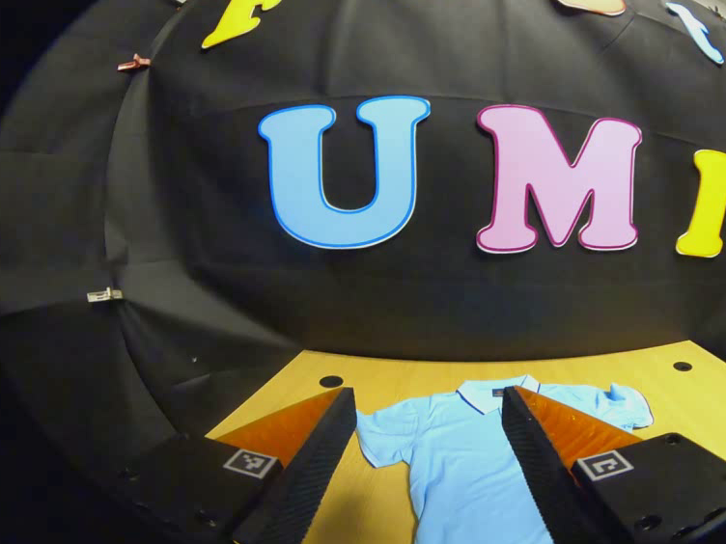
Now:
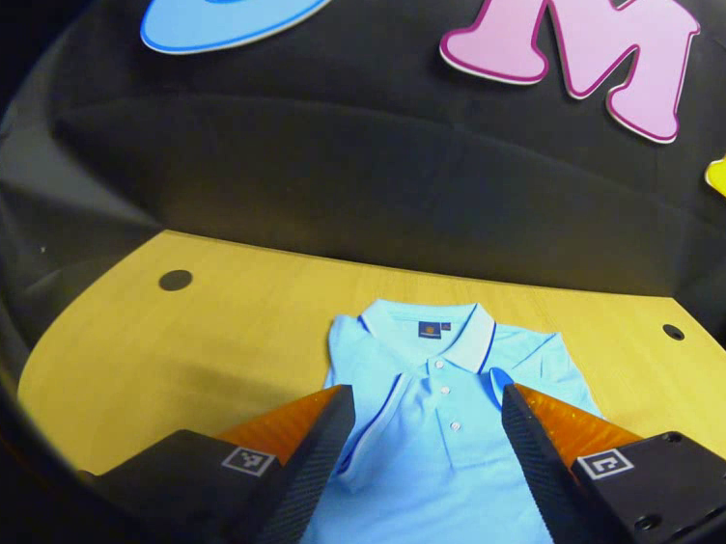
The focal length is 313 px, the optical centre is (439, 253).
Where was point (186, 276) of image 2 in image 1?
[338, 379]
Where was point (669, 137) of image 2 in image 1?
[632, 241]
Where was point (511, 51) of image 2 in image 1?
[515, 233]
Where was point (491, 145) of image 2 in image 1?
[515, 285]
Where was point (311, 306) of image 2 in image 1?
[424, 389]
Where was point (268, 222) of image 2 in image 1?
[389, 342]
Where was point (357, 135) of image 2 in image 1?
[441, 292]
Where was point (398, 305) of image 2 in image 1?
[478, 381]
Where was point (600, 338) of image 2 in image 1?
[612, 383]
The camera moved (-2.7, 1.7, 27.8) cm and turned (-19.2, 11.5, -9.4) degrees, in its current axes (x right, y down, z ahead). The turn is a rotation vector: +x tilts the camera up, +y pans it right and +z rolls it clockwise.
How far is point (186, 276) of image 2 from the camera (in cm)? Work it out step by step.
Same point in image 1: (338, 379)
Lens distortion: too large to triangulate
Depth ~ 32.9 cm
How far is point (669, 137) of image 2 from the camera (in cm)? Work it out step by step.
Same point in image 1: (632, 241)
Lens distortion: too large to triangulate
Depth ~ 31.5 cm
